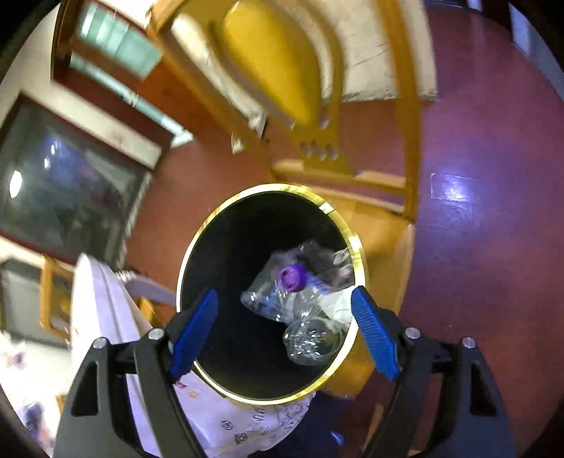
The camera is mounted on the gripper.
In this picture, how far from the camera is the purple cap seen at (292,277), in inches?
11.6 inches
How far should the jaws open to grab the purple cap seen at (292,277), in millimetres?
40 millimetres
